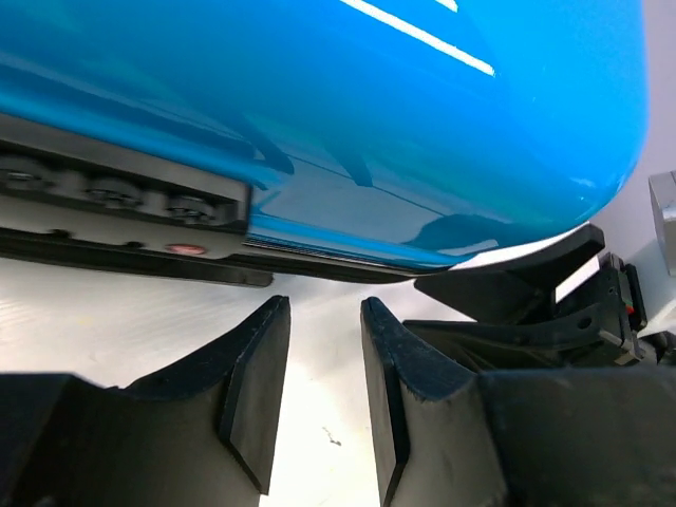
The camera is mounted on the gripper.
Q1. Someone sharing the camera's viewpoint is told to glance toward the black fitting located at 116,195. With 12 o'clock straight ahead, should they glance nearer 9 o'clock or 3 o'clock?
(A) 9 o'clock
(B) 3 o'clock
A1. A

Q2. When laying out callouts, which side of the black fitting located at 116,195, left or right, is farther from the gripper?
(A) right
(B) left
A2. B

